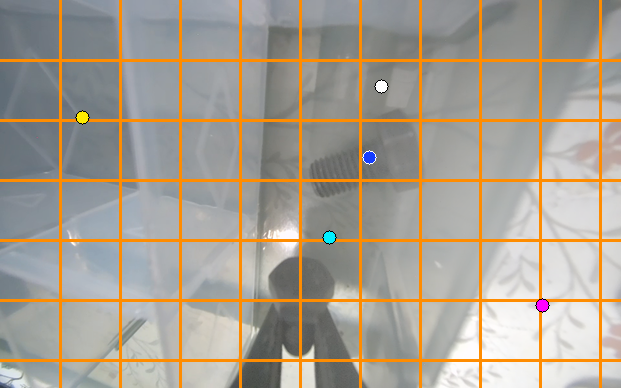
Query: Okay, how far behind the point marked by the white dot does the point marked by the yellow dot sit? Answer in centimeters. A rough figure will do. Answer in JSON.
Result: {"answer_cm": 4}
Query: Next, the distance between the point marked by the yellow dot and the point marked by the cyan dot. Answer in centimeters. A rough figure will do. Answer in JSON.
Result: {"answer_cm": 14}
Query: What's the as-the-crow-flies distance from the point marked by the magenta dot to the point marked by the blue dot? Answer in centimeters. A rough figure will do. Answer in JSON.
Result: {"answer_cm": 10}
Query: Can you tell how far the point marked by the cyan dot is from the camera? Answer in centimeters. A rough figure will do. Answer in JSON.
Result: {"answer_cm": 10}
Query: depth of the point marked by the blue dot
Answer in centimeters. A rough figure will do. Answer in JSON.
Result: {"answer_cm": 7}
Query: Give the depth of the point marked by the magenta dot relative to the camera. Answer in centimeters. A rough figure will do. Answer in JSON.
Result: {"answer_cm": 9}
